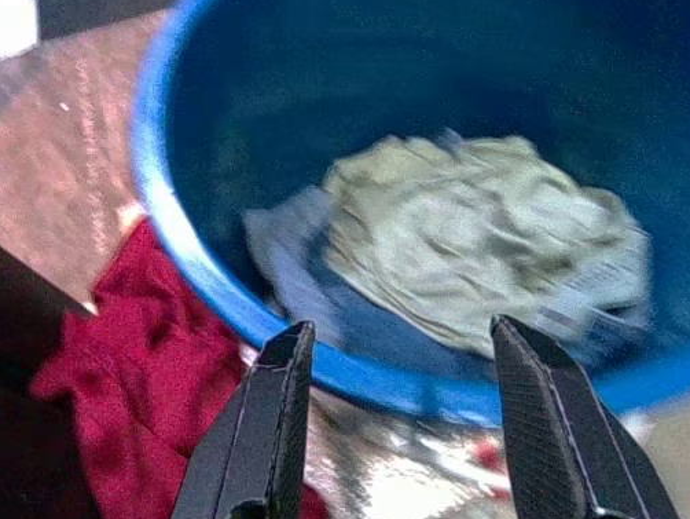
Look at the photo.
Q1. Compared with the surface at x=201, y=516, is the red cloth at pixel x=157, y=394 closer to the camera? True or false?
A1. False.

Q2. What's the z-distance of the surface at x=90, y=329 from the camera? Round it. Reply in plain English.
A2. From the lens, the surface at x=90, y=329 is about 45cm away.

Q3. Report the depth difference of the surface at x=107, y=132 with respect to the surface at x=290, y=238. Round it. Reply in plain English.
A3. The difference in camera distance, the surface at x=107, y=132 minus the surface at x=290, y=238, is 54cm.

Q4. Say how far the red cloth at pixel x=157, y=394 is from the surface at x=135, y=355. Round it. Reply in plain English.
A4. From the red cloth at pixel x=157, y=394 to the surface at x=135, y=355 it is 4cm.

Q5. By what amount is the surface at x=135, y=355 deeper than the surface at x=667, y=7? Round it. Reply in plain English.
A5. The surface at x=135, y=355 is farther from the camera than the surface at x=667, y=7 by 12cm.

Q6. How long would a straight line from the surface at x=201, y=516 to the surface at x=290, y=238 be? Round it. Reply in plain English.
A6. The surface at x=201, y=516 and the surface at x=290, y=238 sit about 32cm from each other.

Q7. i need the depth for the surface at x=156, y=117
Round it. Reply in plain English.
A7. The picture puts the surface at x=156, y=117 at a depth of 25cm.

